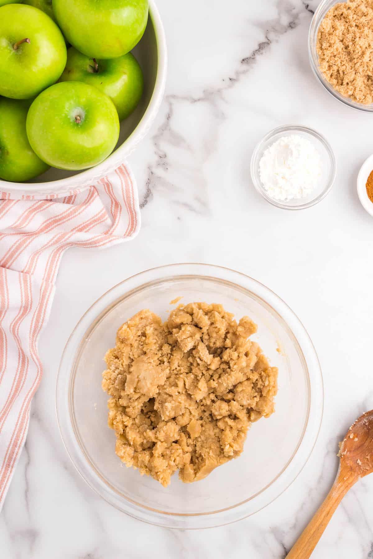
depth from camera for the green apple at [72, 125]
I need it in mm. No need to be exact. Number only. 562
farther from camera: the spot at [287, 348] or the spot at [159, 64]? spot at [287, 348]
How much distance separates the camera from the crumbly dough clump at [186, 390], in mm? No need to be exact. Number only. 666
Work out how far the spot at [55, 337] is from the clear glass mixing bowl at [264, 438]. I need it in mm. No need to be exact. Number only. 225
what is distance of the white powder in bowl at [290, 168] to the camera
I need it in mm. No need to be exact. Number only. 702
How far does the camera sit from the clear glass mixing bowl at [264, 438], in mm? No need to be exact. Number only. 708
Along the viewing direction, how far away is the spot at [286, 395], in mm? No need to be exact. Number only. 712
